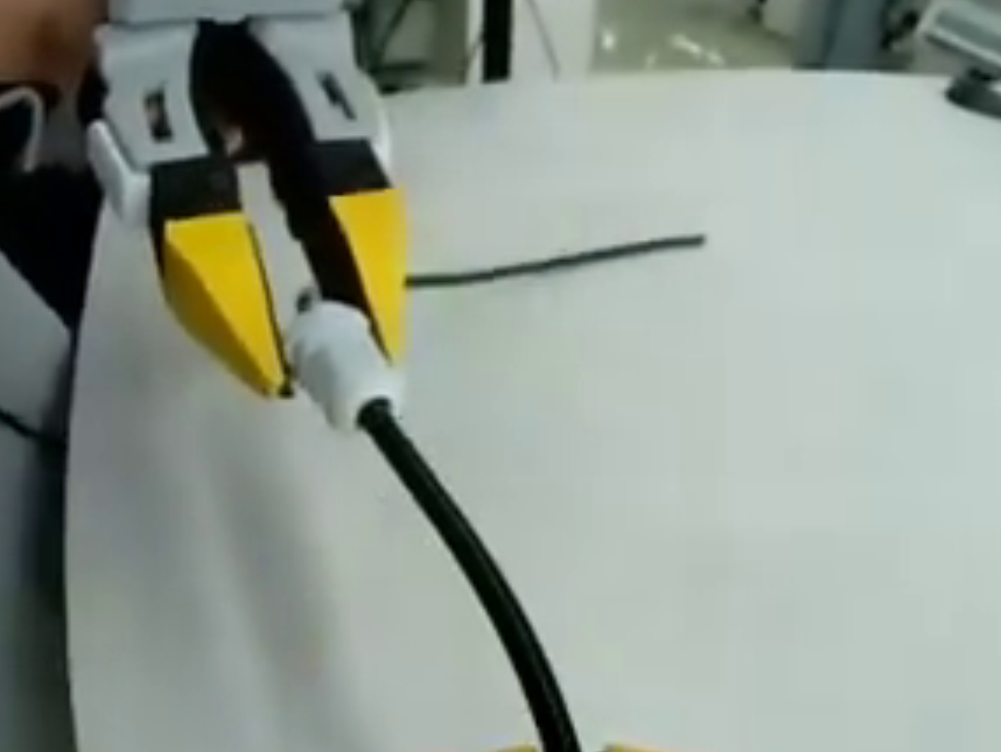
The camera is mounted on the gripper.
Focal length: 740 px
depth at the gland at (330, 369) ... 6.4 inches
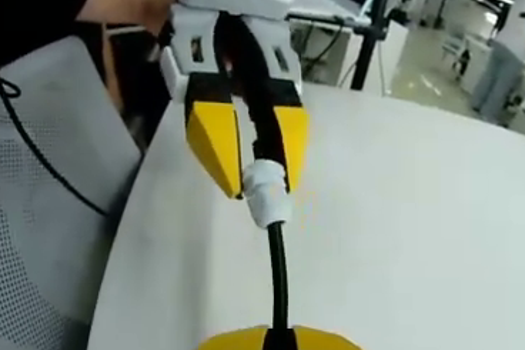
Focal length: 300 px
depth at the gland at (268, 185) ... 5.4 inches
